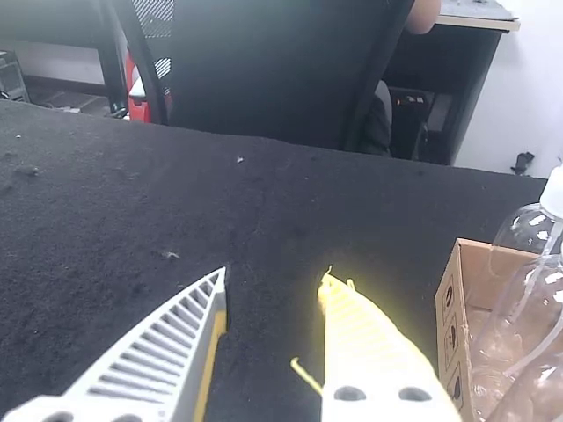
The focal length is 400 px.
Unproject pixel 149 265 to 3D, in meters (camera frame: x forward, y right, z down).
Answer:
(0.289, -0.088, 0.043)

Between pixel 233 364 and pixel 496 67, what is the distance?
157.1 cm

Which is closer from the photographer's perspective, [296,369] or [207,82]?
[296,369]

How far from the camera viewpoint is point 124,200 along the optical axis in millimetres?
350

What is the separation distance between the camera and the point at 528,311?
199mm

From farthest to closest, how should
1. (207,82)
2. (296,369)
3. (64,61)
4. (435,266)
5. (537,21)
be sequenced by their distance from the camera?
(64,61)
(537,21)
(207,82)
(435,266)
(296,369)

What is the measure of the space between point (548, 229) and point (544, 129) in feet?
4.784

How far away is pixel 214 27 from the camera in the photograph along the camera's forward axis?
22.91 inches

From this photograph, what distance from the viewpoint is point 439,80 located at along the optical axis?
4.995ft

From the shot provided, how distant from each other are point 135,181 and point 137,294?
0.141 metres

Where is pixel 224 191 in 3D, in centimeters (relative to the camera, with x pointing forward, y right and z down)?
(37.3, -4.3, -1.4)

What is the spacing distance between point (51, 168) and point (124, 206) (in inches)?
4.00

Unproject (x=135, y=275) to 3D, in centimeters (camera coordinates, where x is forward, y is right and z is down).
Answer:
(28.0, -9.5, 4.9)

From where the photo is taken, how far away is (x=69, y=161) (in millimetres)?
397

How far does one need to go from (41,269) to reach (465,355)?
0.268 metres

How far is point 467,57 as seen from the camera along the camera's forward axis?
4.772 ft

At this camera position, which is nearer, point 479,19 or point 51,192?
point 51,192

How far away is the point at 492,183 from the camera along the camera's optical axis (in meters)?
0.412

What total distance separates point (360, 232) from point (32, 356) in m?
0.245

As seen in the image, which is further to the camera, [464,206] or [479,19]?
[479,19]

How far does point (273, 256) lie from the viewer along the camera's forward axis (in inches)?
12.04

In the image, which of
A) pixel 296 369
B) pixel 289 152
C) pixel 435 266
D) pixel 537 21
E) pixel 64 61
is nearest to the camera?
pixel 296 369

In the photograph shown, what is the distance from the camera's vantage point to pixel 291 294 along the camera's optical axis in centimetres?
27.5
